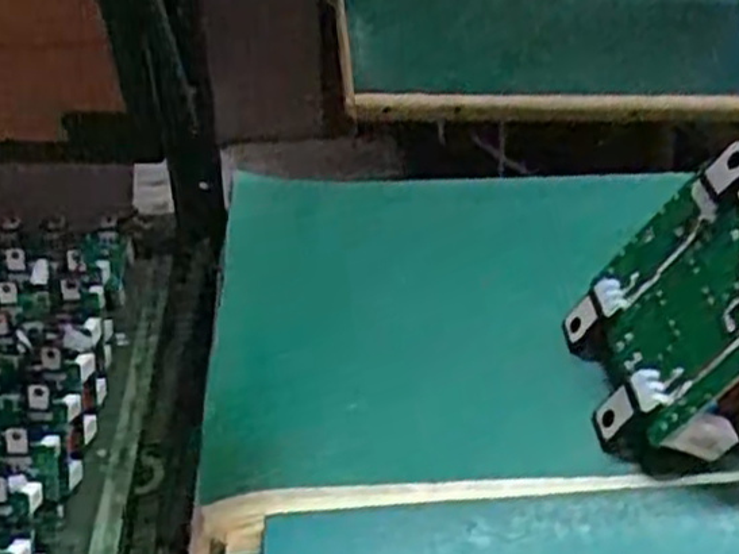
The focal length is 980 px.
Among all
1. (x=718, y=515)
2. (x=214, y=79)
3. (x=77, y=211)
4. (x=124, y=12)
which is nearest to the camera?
(x=718, y=515)

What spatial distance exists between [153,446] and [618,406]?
1.689 ft

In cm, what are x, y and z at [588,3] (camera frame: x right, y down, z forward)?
(22.4, -28.0, 99.1)

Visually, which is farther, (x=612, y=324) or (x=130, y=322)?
(x=130, y=322)

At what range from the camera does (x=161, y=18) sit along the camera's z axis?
25.19 inches

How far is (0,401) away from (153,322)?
17.8 cm

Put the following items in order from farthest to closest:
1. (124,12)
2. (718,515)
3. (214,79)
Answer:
1. (214,79)
2. (124,12)
3. (718,515)

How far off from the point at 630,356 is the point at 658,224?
0.167ft

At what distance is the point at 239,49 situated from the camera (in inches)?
29.24

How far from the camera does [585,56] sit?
1057 mm

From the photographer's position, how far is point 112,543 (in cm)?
68.9

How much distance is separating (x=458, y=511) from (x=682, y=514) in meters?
0.075

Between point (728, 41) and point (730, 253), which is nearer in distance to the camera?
point (730, 253)

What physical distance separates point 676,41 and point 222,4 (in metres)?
0.585

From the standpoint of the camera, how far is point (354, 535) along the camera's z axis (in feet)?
1.024

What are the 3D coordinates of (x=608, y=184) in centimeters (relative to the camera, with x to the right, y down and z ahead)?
(11.4, -4.4, 46.1)

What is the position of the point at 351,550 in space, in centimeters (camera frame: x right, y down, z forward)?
(-0.5, 8.6, 30.9)

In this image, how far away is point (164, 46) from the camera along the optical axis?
0.699 meters

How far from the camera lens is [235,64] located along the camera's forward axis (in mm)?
777

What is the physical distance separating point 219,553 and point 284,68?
57.1 centimetres

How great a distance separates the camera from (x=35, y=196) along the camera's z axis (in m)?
0.983

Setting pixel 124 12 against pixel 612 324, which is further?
pixel 124 12

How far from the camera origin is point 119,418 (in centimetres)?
79.0
